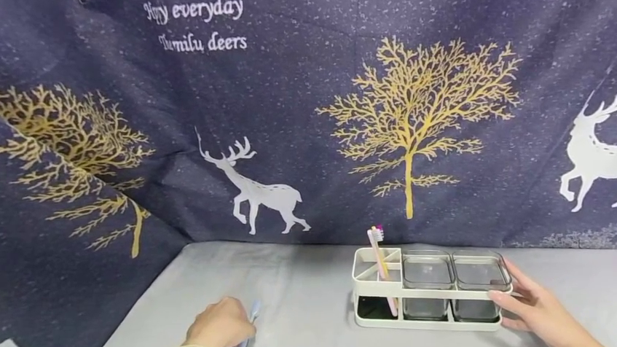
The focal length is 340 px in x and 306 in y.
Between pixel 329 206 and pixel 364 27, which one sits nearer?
pixel 364 27

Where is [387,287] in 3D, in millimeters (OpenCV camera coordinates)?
(111, 180, 466)

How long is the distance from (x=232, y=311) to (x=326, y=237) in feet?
0.851

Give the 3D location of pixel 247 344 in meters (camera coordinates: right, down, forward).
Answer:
(-0.091, 0.287, 0.519)

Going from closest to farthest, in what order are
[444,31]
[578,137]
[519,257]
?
[444,31] → [578,137] → [519,257]

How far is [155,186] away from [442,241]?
54.2 centimetres

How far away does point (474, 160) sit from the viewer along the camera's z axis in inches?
20.27

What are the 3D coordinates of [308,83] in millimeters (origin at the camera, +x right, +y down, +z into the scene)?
(1, -127, 449)

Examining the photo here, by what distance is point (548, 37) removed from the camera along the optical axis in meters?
0.413

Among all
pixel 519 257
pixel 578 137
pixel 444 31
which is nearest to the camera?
pixel 444 31

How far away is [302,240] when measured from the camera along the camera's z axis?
0.696 metres

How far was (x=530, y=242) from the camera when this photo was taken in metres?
0.609

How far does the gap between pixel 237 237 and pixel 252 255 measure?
51mm

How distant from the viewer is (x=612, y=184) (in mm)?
512

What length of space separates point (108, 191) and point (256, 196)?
0.232 m

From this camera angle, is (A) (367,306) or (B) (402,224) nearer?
(A) (367,306)

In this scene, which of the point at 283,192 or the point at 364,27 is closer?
the point at 364,27

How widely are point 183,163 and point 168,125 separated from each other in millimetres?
85

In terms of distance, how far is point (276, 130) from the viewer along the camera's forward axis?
51.0 centimetres

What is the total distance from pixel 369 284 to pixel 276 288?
0.685 ft

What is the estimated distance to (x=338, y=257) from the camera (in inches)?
26.45

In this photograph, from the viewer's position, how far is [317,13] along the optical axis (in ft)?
1.295

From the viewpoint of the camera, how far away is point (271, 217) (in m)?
0.657
